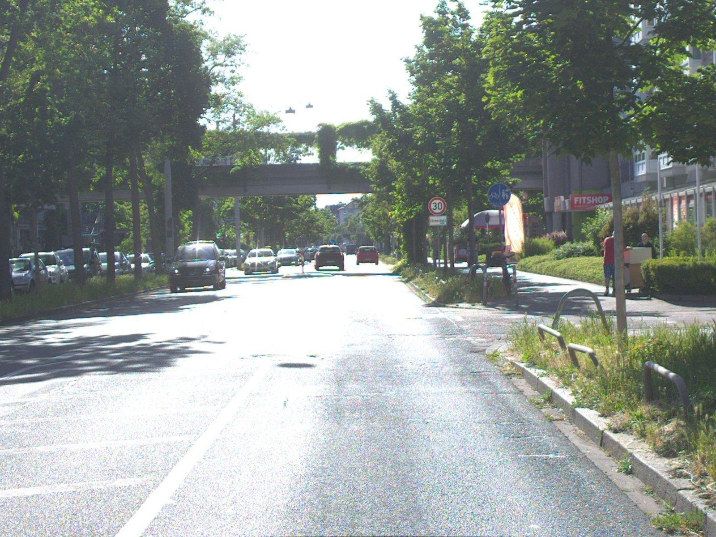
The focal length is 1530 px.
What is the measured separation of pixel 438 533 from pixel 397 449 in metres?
3.12

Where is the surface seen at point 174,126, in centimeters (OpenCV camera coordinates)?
(-669, -516, 5611)

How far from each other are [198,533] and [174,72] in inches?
1903

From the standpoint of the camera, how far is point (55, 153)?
44209 mm

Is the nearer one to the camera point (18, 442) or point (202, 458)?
point (202, 458)

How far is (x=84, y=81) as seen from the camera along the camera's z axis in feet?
167

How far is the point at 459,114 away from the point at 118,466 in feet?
113

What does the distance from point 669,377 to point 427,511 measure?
439cm

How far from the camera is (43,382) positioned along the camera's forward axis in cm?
1731

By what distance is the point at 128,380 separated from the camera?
672 inches

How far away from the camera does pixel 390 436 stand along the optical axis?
12.2 meters

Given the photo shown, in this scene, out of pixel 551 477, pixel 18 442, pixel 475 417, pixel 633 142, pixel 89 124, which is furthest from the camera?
pixel 89 124

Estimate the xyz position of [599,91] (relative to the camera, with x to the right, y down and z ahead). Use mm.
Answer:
(2490, -1813, 15760)

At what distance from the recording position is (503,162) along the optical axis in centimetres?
4667

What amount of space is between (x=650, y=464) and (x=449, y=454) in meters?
1.83

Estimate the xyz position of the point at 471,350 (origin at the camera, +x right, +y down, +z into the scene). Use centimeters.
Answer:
(156, 112, 2105)

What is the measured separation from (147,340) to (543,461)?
569 inches

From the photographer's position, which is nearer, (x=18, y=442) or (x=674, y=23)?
(x=18, y=442)

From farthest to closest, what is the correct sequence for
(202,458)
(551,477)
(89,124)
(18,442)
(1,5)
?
(89,124), (1,5), (18,442), (202,458), (551,477)

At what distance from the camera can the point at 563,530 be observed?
8.38m

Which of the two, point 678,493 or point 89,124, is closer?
point 678,493

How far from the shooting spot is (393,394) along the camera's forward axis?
1554cm

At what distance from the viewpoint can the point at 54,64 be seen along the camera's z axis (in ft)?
156
